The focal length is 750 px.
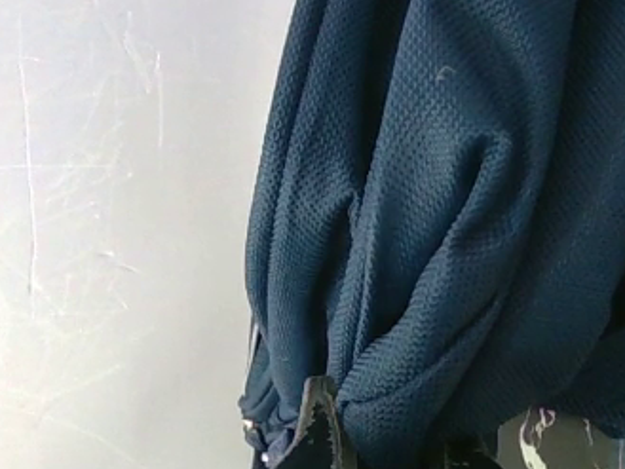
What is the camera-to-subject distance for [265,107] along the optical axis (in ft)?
2.20

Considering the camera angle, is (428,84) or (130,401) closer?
(428,84)

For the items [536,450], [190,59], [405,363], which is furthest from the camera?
[190,59]

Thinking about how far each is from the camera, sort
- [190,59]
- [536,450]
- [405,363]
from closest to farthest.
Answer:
[405,363], [536,450], [190,59]

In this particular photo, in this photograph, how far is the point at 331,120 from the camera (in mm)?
134

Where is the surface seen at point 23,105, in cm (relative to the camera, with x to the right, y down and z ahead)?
(-21.6, -9.8, 59.4)

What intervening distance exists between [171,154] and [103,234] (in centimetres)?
8.7

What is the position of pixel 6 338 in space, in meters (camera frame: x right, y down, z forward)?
(-0.248, 0.086, 0.640)

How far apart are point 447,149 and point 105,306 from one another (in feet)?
1.96

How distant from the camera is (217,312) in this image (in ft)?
2.33

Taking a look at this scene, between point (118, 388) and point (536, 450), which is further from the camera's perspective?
point (118, 388)

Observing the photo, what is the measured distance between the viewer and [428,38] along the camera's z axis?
11.0 cm

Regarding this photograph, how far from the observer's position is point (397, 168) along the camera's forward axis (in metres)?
0.11

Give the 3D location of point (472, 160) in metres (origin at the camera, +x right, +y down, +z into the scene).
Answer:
(0.023, -0.011, 0.107)

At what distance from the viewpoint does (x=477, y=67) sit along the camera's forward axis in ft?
0.35

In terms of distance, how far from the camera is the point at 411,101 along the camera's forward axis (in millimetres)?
112

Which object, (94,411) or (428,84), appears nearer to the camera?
(428,84)

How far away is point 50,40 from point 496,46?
0.54 m

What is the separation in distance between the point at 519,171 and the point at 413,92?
0.79 inches

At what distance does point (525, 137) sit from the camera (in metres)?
0.11

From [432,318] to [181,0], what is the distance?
0.56 meters

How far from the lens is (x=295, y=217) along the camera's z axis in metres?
0.14
